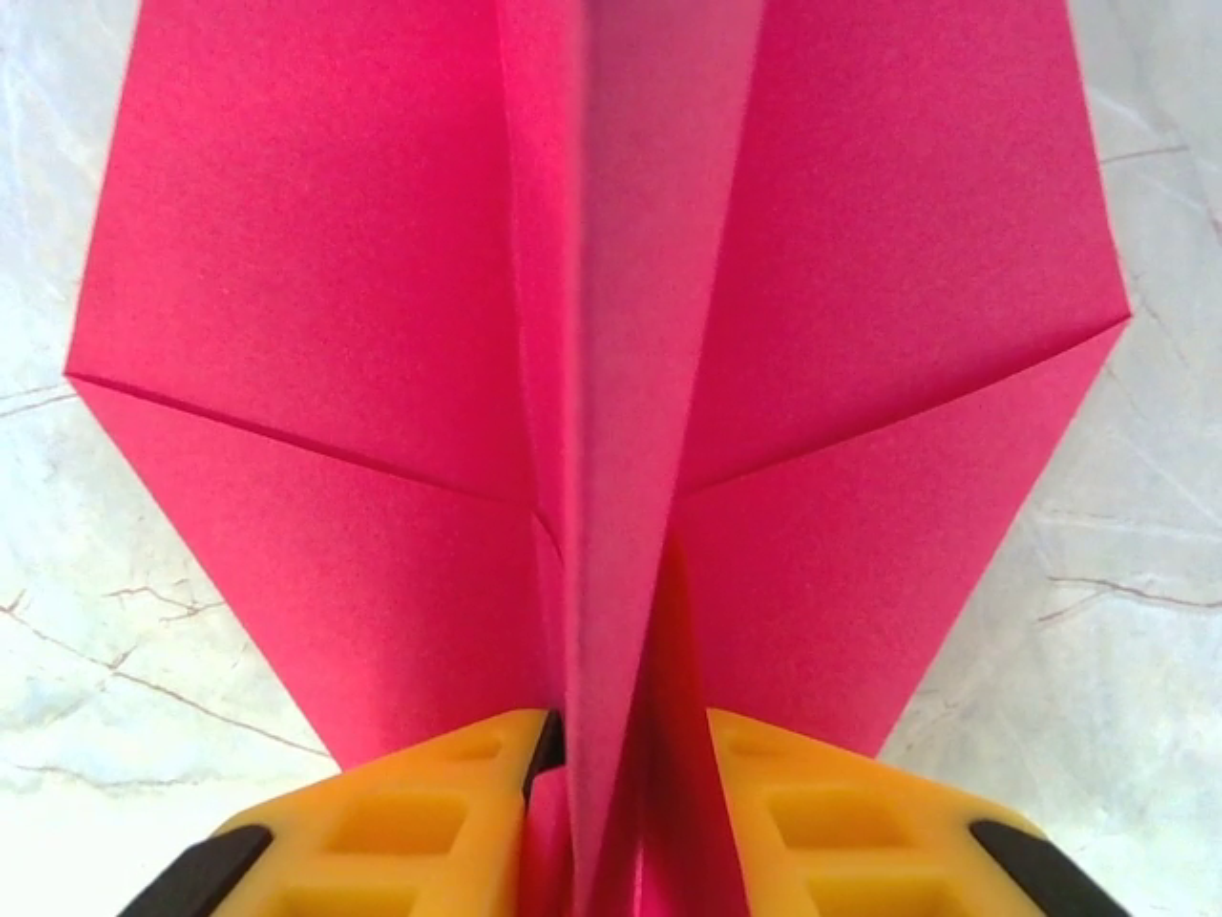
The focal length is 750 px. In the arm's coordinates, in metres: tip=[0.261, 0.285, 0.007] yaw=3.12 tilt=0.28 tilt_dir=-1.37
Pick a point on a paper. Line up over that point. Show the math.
Paper: at (482, 300)
Going straight down, the gripper lands at: (613, 744)
Gap right in the picture ~ -0.013 m
Gap up in the picture ~ 0.054 m
Picture right, in the arm's axes = (cos(yaw), sin(yaw)) = (cos(3.12), sin(3.12)) = (-1.000, 0.022)
Picture up, in the arm's axes = (-sin(yaw), cos(yaw)) = (-0.022, -1.000)
Move = gap right * picture right + gap up * picture up = -0.013 * (-1.000, 0.022) + 0.054 * (-0.022, -1.000) = (0.012, -0.054) m
Goal = tip + move = (0.261, 0.285) + (0.012, -0.054) = (0.273, 0.231) m
Length of the move = sqrt(0.012**2 + (-0.054)**2) = 0.055 m
Lined up before moving (within 0.02 m)? 0.055 >= 0.02, so no
